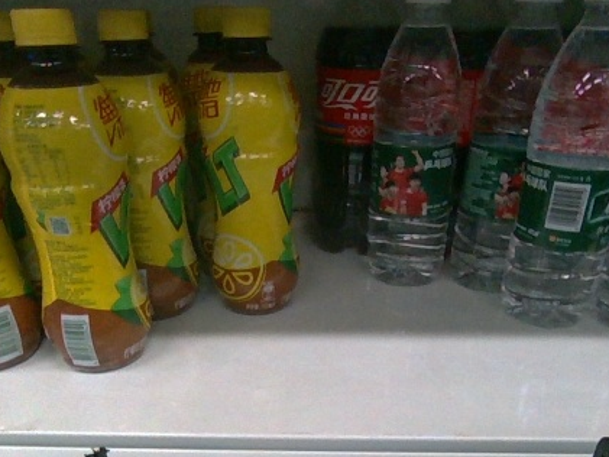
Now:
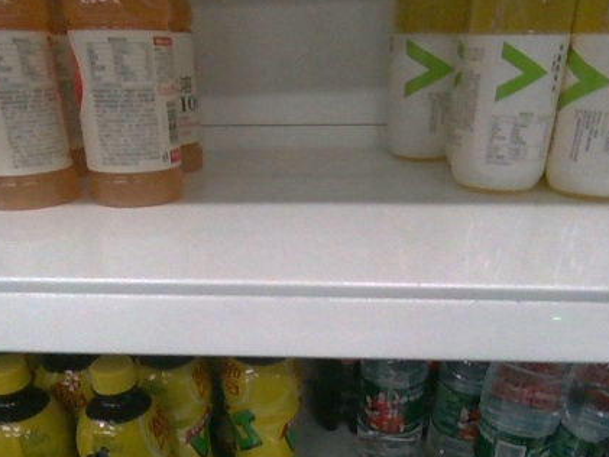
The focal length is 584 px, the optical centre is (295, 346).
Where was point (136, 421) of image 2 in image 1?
[75, 91]
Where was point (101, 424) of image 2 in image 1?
[27, 89]
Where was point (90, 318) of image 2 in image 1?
out of view
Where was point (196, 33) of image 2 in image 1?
out of view
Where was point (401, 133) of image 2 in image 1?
out of view
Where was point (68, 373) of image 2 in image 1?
out of view
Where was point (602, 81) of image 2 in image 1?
out of view
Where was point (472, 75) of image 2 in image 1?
out of view
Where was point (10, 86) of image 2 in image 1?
out of view
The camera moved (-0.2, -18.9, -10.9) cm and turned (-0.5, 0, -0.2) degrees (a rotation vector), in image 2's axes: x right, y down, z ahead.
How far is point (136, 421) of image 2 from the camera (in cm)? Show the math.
Same point in image 1: (75, 91)
Lens distortion: small
Corrected for the turn = (75, 91) rotated by (0.5, 0, 0.2) degrees = (75, 84)
Shift in y = 84 - 421 = -337 px
Pixels from centre = 84 - 346 = -262 px
Depth = (focal length · move down - pixels from centre · move ahead) / shift = (584 · (-18.9) - (-262) · (-10.9)) / (-337) = (-11037.6 - 2855.8) / (-337) = -13893.4 / (-337) = 41.2 cm
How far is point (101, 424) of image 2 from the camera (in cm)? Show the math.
Same point in image 1: (27, 89)
Lens distortion: small
Corrected for the turn = (27, 89) rotated by (0.5, 0, 0.2) degrees = (27, 82)
Shift in y = 82 - 424 = -342 px
Pixels from centre = 82 - 346 = -264 px
Depth = (focal length · move down - pixels from centre · move ahead) / shift = (584 · (-18.9) - (-264) · (-10.9)) / (-342) = (-11037.6 - 2877.6) / (-342) = -13915.2 / (-342) = 40.7 cm
